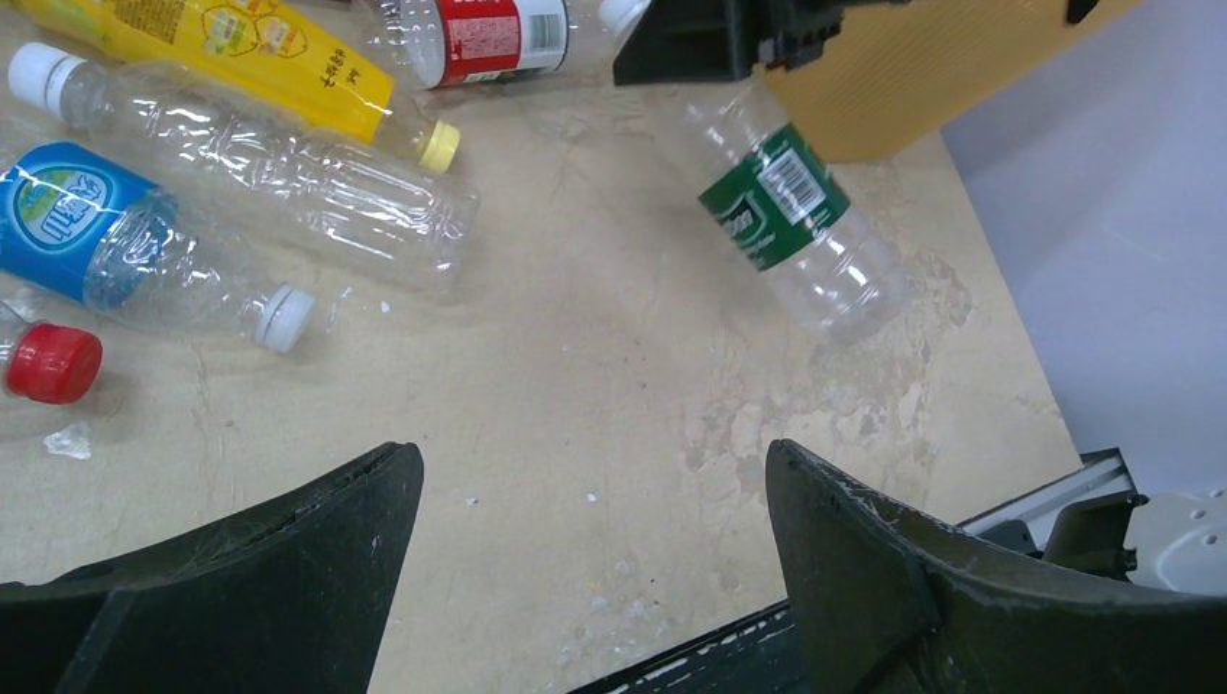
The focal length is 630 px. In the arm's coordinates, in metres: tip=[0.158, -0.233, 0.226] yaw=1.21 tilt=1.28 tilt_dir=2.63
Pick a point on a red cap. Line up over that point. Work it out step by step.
Red cap: pixel (57, 353)
Spot straight below the gripper: (422, 541)
Offset right in the picture ≈ -0.158 m
Offset up in the picture ≈ 0.060 m
Picture right, in the arm's axes = (cos(yaw), sin(yaw)) = (cos(1.21), sin(1.21)) = (0.353, 0.936)
Picture up, in the arm's axes = (-sin(yaw), cos(yaw)) = (-0.936, 0.353)
Move = offset right * picture right + offset up * picture up = -0.158 * (0.353, 0.936) + 0.060 * (-0.936, 0.353) = (-0.112, -0.127) m
Target = tip + move = (0.158, -0.233) + (-0.112, -0.127) = (0.046, -0.360) m
Length of the move = sqrt((-0.112)^2 + (-0.127)^2) = 0.169 m
Lined up before the move (within 0.02 m)? 0.169 >= 0.02, so no
